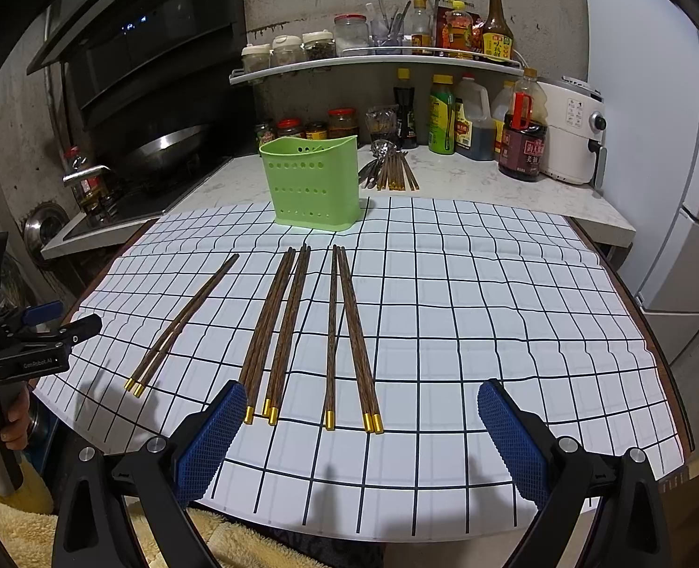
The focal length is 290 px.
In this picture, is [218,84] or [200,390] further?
[218,84]

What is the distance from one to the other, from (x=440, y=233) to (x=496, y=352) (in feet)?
0.718

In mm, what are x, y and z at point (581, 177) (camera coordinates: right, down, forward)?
(632, -310, 566)

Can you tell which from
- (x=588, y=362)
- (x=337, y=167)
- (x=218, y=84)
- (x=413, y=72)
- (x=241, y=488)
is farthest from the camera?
(x=218, y=84)

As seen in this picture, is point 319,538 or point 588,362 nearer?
point 319,538

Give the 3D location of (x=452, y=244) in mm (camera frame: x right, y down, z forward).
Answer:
(143, -56, 385)

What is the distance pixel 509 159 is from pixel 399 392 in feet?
2.085

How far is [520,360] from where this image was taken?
0.786 feet

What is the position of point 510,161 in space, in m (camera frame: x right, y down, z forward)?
(0.388, -0.307, 0.585)

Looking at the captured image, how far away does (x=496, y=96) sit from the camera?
23.99 inches

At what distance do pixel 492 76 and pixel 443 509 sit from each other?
92.9 cm

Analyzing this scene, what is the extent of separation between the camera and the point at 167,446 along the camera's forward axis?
0.060 m

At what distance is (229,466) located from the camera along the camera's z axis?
0.625 feet

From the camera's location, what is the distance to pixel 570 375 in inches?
8.49

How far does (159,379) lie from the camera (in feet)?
0.842

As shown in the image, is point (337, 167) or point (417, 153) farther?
point (417, 153)

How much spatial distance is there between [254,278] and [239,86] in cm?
75.6

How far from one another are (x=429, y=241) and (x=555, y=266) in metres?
0.194

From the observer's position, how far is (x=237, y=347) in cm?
28.5

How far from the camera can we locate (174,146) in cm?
65.2

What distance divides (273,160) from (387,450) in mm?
400

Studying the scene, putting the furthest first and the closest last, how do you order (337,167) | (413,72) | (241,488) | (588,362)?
(413,72), (337,167), (588,362), (241,488)

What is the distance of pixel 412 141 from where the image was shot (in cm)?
77.2
